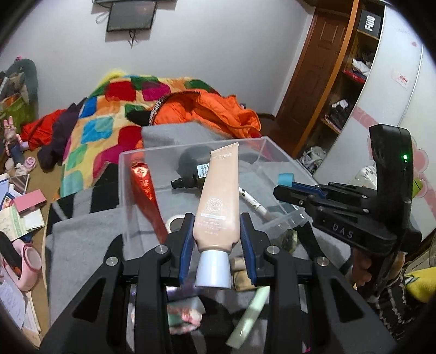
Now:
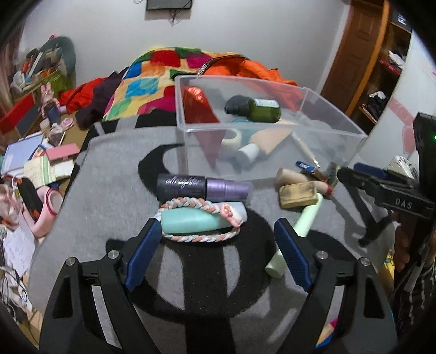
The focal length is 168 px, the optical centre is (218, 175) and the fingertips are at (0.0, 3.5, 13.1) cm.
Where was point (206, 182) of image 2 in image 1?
[164, 288]
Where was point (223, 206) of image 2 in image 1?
[183, 310]
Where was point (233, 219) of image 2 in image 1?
[193, 320]
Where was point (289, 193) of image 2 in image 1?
[242, 280]
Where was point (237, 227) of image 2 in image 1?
[198, 323]
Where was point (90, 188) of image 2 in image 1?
[68, 284]
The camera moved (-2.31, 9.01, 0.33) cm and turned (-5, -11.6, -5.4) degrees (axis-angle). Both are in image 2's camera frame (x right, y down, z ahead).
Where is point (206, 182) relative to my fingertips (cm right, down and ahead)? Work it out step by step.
Match in image 1: (164, 288)
Lens distortion: too large to triangulate
Depth ≈ 14.7 cm
Right of the camera = (x − centre x) × depth ÷ focal length = (206 − 218) × 14.7 ÷ 168 = -1.0 cm
Down from the camera = (y − centre y) × depth ÷ focal length = (182 − 175) × 14.7 ÷ 168 = 0.6 cm
Offset = (right, down, depth) − fingertips = (-1.0, 0.6, 14.7) − (0.0, 3.5, 13.1) = (-1.0, -2.9, 1.6) cm
Would closing now pinch that exact spot? no
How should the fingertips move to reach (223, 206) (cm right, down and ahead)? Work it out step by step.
Match in image 1: (183, 310)
Lens distortion: too large to triangulate
Depth ≈ 12.9 cm
Right of the camera = (x − centre x) × depth ÷ focal length = (223 − 218) × 12.9 ÷ 168 = 0.4 cm
Down from the camera = (y − centre y) × depth ÷ focal length = (206 − 175) × 12.9 ÷ 168 = 2.4 cm
Offset = (right, down, depth) − fingertips = (0.4, 2.4, 12.9) − (0.0, 3.5, 13.1) = (0.4, -1.1, -0.2) cm
Would closing now pinch that exact spot? maybe
